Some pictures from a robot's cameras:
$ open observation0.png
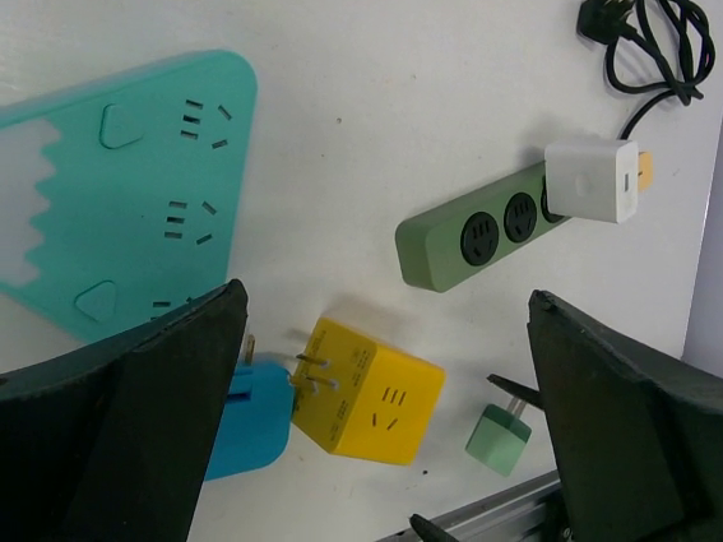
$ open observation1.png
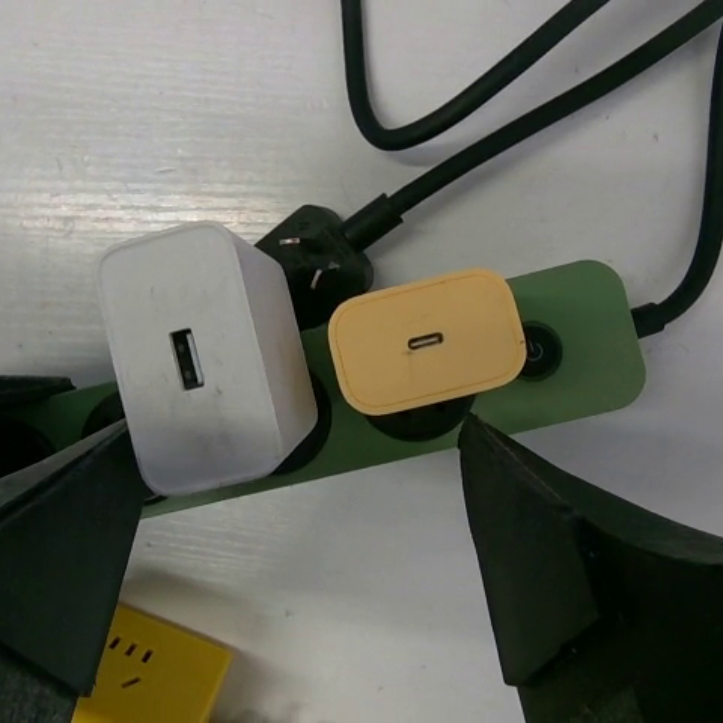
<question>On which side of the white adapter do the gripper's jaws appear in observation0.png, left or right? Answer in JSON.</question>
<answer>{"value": "left"}</answer>
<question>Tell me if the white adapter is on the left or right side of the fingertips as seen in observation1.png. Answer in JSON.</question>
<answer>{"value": "left"}</answer>
